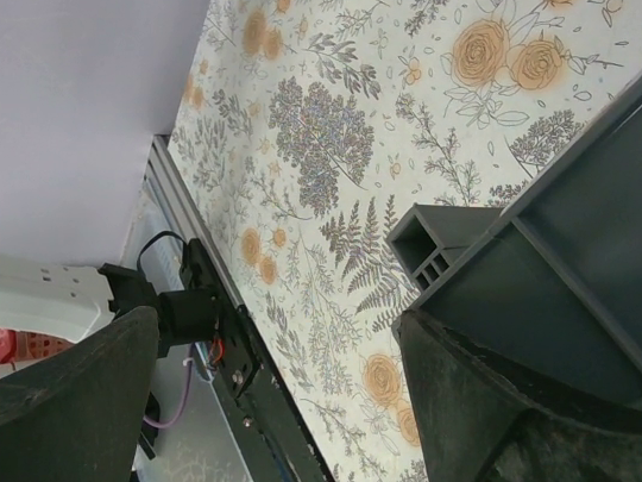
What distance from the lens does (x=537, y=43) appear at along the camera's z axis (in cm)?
29.6

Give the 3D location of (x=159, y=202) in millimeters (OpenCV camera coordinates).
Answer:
(-239, -56, 744)

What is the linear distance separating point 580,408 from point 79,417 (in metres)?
0.081

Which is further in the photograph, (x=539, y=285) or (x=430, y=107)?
(x=430, y=107)

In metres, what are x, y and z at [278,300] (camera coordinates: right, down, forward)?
(-0.043, 0.059, 0.505)

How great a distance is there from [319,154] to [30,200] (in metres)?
0.506

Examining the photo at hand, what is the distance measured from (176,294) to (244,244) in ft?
0.325

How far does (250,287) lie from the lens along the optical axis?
549 millimetres

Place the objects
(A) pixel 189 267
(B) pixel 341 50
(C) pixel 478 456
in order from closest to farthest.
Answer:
(C) pixel 478 456 → (B) pixel 341 50 → (A) pixel 189 267

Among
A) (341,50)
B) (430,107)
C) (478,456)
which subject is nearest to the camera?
(478,456)

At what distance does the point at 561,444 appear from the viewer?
0.065 metres

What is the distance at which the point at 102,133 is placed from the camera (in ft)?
2.343

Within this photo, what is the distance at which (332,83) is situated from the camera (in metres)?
0.433

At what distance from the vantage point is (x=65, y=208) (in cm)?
76.5

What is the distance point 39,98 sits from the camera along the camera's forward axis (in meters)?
0.633

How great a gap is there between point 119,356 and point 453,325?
8.4cm

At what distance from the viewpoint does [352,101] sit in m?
0.415

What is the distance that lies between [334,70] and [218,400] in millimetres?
400

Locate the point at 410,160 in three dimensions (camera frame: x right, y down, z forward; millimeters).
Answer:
(62, -57, 369)

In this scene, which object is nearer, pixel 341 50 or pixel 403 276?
pixel 403 276

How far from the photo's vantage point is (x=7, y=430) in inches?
2.56

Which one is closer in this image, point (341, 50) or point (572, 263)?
point (572, 263)

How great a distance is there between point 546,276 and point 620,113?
0.037m
